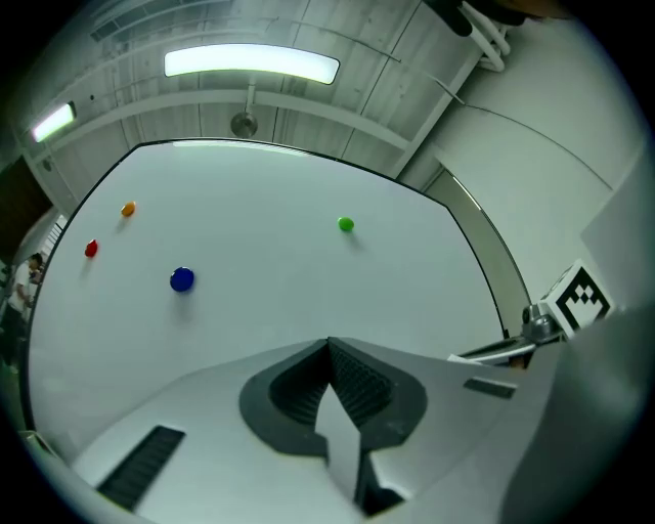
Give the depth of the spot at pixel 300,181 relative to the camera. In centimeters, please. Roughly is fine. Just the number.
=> 30
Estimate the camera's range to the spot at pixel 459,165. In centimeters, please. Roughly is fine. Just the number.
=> 99
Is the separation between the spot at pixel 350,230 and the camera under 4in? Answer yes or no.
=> no
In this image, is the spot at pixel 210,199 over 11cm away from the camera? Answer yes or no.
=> yes
